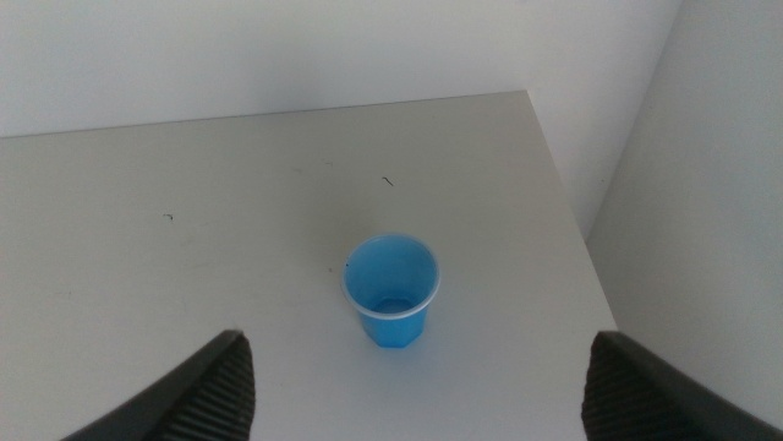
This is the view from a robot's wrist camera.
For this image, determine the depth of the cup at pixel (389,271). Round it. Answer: about 44 centimeters
